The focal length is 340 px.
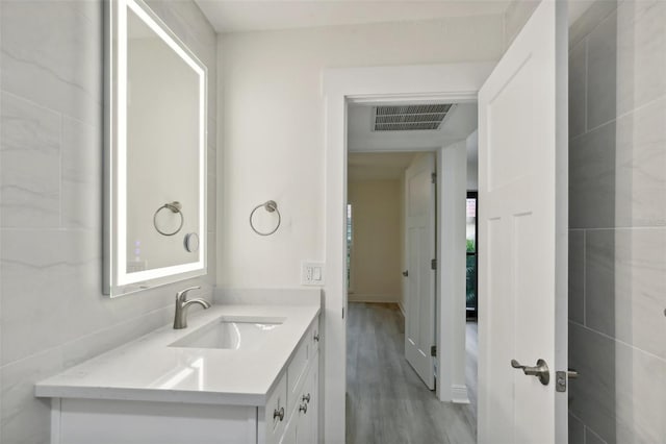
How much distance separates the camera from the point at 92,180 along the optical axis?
1.04 m

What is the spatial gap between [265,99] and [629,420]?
1.85 metres

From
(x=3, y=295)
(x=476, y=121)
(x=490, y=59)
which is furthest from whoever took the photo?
(x=476, y=121)

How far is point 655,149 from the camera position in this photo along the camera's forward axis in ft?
2.57

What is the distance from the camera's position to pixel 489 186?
1.53 m

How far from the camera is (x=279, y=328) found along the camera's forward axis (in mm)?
1357

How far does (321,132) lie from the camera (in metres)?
1.78

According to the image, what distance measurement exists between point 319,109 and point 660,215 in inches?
55.3

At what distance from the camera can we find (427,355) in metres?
2.90

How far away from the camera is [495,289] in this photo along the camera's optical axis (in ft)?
4.72

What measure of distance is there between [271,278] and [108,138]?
3.23ft

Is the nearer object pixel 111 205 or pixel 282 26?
pixel 111 205

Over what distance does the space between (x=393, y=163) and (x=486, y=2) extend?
10.9 feet

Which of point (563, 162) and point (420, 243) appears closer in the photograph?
point (563, 162)

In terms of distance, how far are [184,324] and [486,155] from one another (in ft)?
4.90

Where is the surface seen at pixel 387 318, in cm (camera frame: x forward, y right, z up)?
(534, 85, -150)

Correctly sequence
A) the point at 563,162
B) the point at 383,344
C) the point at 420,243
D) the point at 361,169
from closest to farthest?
the point at 563,162, the point at 420,243, the point at 383,344, the point at 361,169

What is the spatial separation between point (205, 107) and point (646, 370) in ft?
6.16

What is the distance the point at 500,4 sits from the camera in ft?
5.30

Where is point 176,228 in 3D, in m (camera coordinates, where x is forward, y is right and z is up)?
(1.47, -0.67, -0.03)

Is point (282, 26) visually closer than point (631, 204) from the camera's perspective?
No

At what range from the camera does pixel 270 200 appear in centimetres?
180

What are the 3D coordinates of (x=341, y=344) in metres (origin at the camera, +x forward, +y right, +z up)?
(1.74, 0.04, -0.62)
